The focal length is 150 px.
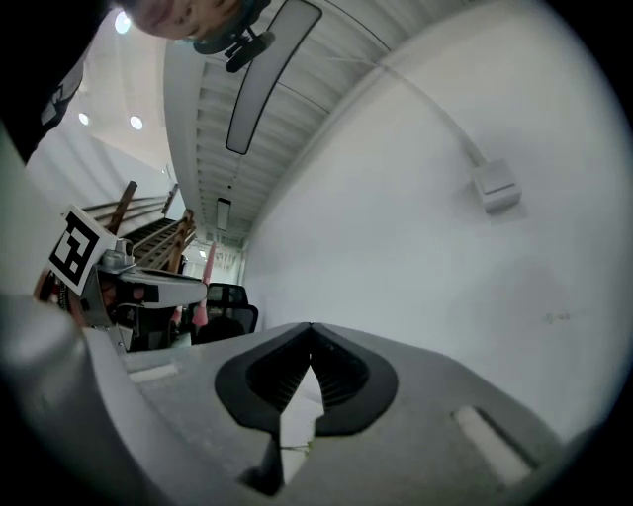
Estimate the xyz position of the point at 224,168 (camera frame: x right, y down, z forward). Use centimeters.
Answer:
(-114.7, -107.0, 164.6)

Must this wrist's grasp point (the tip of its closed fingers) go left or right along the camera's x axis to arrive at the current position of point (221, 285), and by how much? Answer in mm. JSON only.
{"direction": "left", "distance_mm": 687}

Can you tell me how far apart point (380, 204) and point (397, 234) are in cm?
12.4

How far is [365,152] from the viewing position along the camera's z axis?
534 millimetres

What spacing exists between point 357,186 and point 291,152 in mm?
1269

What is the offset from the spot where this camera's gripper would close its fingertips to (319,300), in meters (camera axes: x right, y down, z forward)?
(0.040, 0.157, 0.490)

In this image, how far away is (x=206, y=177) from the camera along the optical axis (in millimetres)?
1774

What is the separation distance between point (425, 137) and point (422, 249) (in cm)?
33.9

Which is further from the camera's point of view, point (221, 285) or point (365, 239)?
point (221, 285)

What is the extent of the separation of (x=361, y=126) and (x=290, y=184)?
2.881 feet

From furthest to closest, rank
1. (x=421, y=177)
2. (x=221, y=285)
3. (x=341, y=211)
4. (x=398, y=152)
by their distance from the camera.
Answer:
(x=221, y=285) > (x=341, y=211) > (x=398, y=152) > (x=421, y=177)

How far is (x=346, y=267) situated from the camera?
1.678ft

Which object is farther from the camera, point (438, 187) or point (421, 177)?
point (421, 177)

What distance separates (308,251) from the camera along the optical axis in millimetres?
775

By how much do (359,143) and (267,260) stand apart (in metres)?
1.223

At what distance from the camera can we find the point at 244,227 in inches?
130.09

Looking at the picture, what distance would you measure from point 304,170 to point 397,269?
1071 mm

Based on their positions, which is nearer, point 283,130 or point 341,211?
point 341,211

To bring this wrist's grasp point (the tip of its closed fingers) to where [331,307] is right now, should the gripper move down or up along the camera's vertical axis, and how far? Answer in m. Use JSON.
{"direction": "down", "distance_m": 0.161}

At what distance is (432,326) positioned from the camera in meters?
0.243

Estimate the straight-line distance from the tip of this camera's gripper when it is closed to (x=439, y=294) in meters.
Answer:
0.311

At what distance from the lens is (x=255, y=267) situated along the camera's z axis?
6.116 ft

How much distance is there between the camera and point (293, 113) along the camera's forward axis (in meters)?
1.015

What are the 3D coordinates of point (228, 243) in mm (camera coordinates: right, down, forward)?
(-2317, -184, 3867)

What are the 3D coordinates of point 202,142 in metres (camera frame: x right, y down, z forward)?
(-1.230, -1.208, 1.231)

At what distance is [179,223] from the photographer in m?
2.052

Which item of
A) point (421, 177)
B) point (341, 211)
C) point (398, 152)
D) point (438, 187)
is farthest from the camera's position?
point (341, 211)
